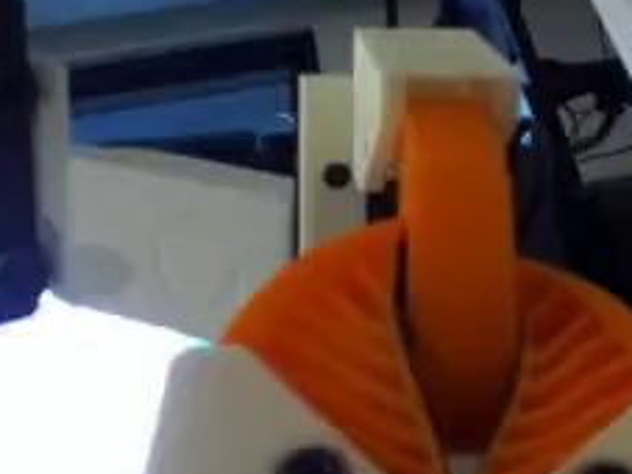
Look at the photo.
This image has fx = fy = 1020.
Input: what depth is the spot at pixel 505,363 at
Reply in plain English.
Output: In camera coordinates, the spot at pixel 505,363 has a depth of 17.2 centimetres.
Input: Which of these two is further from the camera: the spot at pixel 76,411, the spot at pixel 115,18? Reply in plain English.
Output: Looking at the spot at pixel 76,411 and the spot at pixel 115,18, the one further back is the spot at pixel 115,18.
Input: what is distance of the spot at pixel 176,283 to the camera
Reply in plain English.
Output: Looking through the camera, the spot at pixel 176,283 is about 34.3 centimetres away.
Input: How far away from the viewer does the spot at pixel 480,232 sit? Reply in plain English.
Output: The distance from the camera to the spot at pixel 480,232 is 18.0 centimetres.
